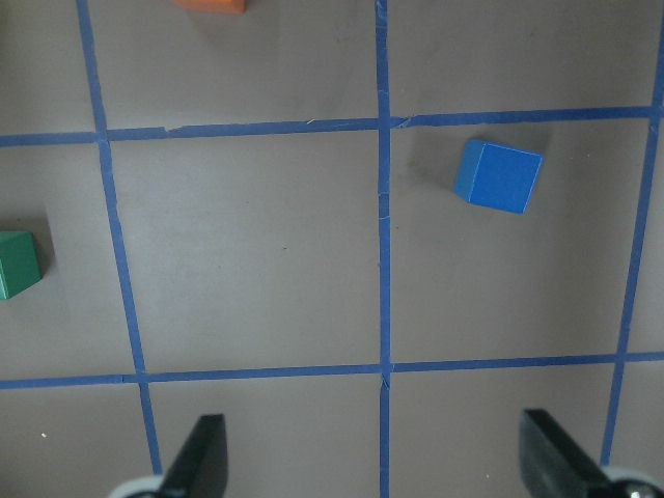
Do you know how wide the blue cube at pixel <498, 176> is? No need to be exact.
~62 millimetres
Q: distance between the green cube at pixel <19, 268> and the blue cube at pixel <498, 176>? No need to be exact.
~414 millimetres
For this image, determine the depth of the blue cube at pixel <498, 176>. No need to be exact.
~380 millimetres
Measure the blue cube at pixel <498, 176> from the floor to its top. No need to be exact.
~50 millimetres
